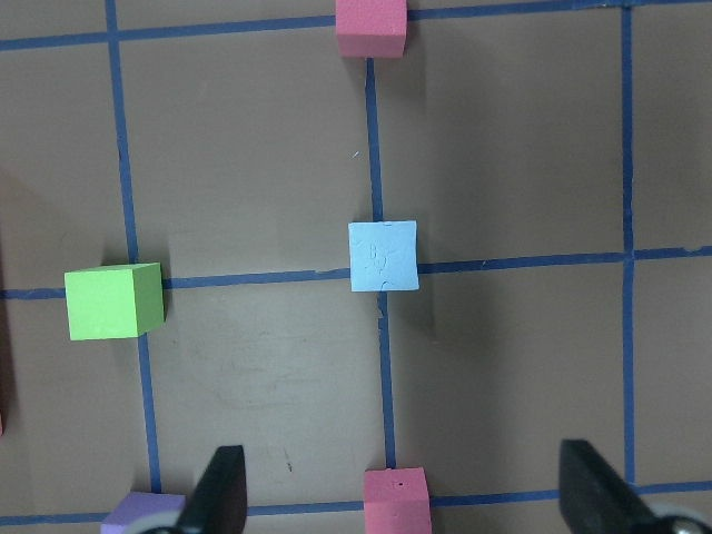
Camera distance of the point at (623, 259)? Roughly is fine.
0.50 meters
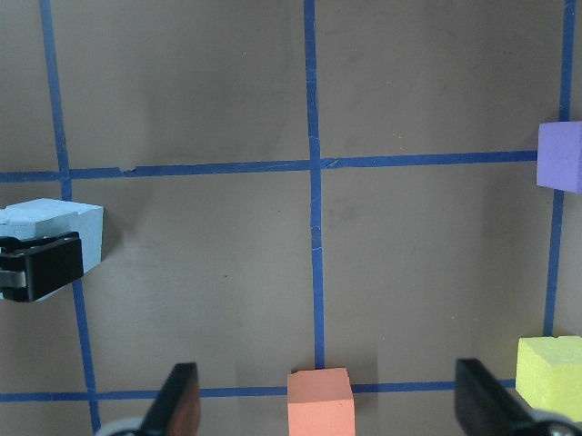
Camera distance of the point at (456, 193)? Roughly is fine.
0.41 meters
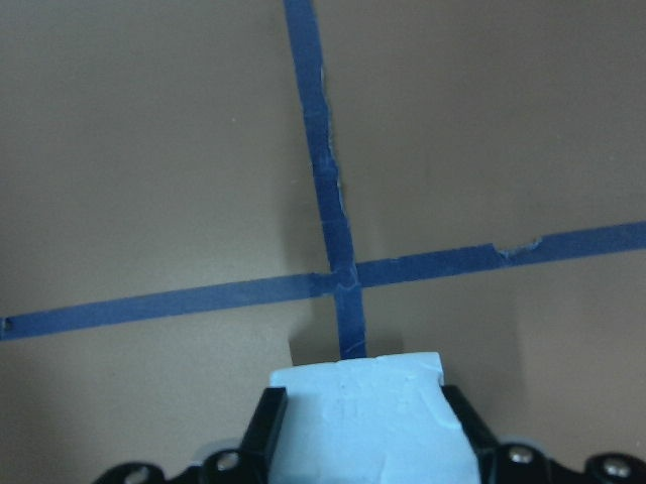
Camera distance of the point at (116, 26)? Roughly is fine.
0.16 meters
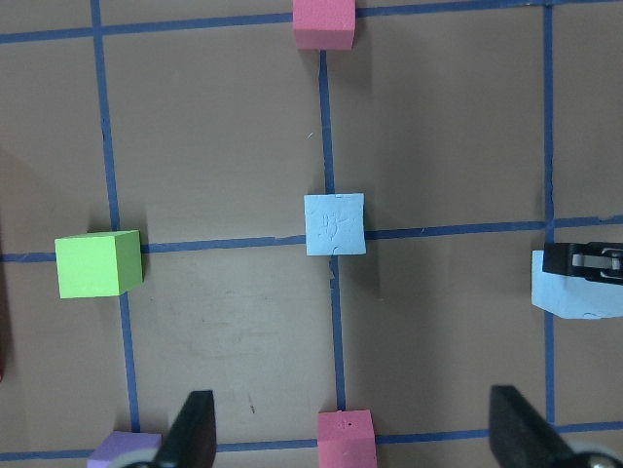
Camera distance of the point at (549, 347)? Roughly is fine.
0.51 meters
